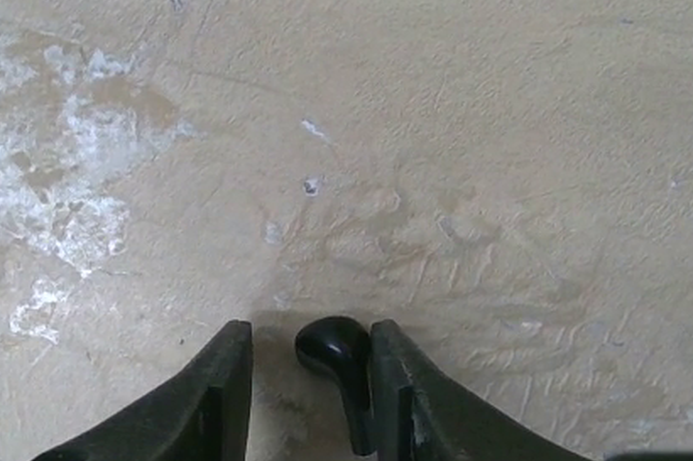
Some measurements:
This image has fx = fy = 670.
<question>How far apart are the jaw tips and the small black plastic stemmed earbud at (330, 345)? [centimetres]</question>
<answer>The gap is 0.5 cm.</answer>
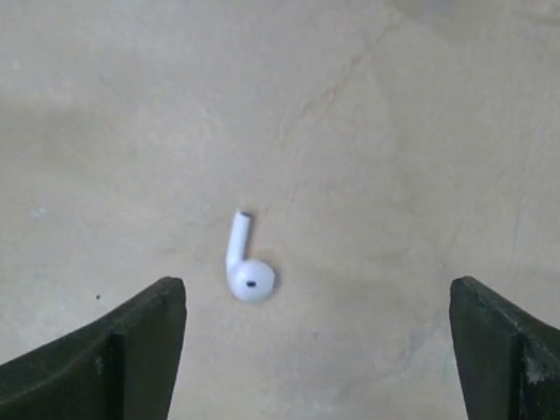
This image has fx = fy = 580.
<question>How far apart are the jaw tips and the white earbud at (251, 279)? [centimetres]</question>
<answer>The gap is 6.1 cm.</answer>
